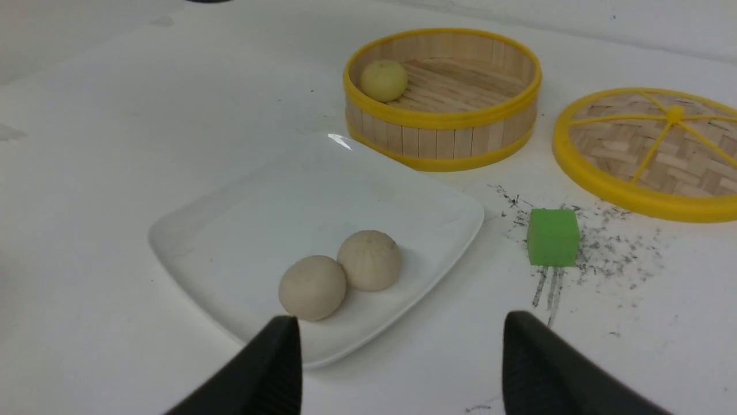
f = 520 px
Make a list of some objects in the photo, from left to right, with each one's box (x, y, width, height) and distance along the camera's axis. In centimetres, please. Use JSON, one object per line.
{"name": "white plate", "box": [149, 134, 335, 235], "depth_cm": 47.1}
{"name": "beige round bun", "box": [279, 255, 67, 66], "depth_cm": 38.4}
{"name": "beige round bun", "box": [337, 230, 65, 62], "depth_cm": 40.1}
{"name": "yellow bamboo steamer basket", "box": [343, 28, 199, 143], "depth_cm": 60.7}
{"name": "beige round bun", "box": [359, 59, 49, 44], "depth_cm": 60.3}
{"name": "green block", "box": [527, 209, 54, 58], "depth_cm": 42.3}
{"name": "yellow bamboo steamer basket", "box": [553, 88, 184, 134], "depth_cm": 49.6}

